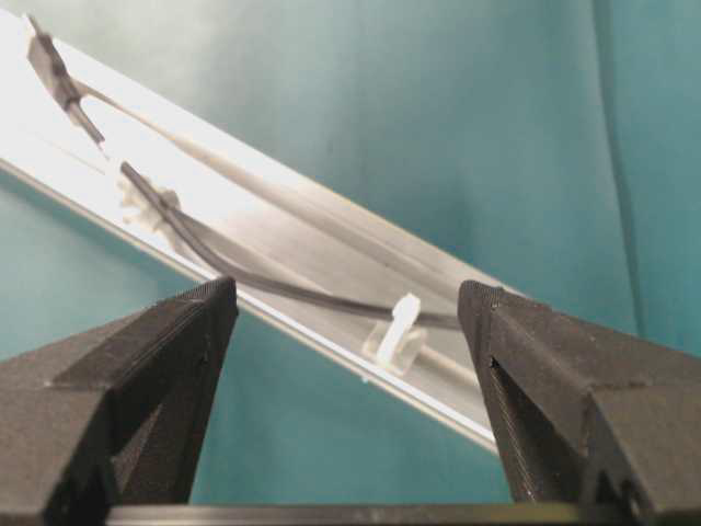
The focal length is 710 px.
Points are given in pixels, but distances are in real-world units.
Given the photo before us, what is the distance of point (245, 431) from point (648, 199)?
217 millimetres

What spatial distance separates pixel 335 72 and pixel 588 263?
6.06 inches

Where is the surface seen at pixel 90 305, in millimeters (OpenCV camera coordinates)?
(-115, 14, 318)

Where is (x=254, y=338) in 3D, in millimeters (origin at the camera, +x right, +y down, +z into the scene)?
(-41, 29, 315)

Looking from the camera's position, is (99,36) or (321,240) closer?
(321,240)

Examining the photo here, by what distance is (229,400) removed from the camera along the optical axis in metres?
0.31

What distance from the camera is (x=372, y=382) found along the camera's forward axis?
31.0 centimetres

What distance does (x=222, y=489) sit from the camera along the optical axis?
0.972 feet

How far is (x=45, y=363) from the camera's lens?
0.10 meters

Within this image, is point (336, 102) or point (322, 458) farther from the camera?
point (336, 102)

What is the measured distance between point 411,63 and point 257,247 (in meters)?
0.13

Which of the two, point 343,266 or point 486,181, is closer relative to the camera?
point 343,266

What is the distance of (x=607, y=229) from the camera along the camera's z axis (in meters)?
0.34

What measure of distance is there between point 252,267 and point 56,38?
0.17m

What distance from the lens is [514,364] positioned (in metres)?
0.12

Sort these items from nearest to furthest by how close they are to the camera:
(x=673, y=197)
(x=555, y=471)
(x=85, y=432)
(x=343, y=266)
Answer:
(x=85, y=432), (x=555, y=471), (x=343, y=266), (x=673, y=197)

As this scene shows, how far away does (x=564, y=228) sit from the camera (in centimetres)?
33.5

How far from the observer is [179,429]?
0.12m

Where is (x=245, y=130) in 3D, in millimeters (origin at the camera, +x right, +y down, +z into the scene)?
(-49, -69, 346)

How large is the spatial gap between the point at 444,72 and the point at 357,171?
0.229ft

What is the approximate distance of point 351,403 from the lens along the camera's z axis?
1.010 ft

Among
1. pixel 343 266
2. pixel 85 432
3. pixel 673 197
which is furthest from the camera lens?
pixel 673 197

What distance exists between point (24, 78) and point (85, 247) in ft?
0.27
